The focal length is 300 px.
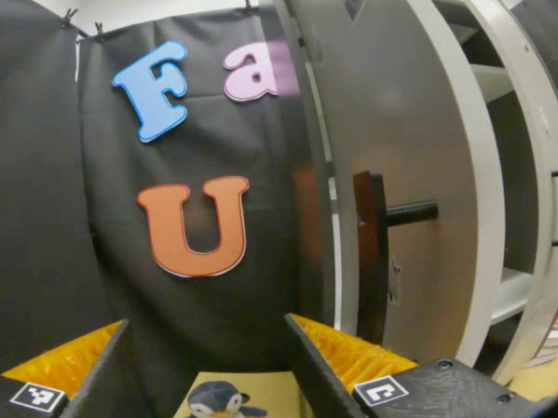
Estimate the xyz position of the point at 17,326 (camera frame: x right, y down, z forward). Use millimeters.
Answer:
(-552, 324, 422)

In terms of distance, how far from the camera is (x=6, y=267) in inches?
16.89

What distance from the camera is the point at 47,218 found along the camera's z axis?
57.3 centimetres

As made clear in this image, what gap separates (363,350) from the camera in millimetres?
110

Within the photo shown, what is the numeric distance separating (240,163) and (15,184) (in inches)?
23.96

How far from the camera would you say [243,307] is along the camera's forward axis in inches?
33.95

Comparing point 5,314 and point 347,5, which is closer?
point 347,5

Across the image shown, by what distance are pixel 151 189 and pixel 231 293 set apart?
428 millimetres

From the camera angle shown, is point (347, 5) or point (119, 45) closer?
point (347, 5)

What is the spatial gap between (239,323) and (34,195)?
722 millimetres

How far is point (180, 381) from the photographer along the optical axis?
86.2 cm

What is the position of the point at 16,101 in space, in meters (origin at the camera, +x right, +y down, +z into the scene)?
(-0.613, -0.293, 0.460)

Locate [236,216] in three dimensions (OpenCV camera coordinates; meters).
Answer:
(-0.120, 0.024, 0.838)

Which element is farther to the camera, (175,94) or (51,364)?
(175,94)

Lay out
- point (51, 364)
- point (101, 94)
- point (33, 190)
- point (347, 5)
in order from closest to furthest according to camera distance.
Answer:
1. point (51, 364)
2. point (347, 5)
3. point (33, 190)
4. point (101, 94)

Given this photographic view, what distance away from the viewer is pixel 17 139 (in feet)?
1.558

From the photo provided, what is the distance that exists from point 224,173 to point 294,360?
75.4 centimetres

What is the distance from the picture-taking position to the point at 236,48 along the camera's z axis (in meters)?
0.803

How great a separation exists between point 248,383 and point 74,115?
1.081 m

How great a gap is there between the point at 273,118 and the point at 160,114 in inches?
13.37

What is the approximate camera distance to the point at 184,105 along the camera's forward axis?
803 mm

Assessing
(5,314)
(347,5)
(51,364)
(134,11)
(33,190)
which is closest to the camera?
(51,364)

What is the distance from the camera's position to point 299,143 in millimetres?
413
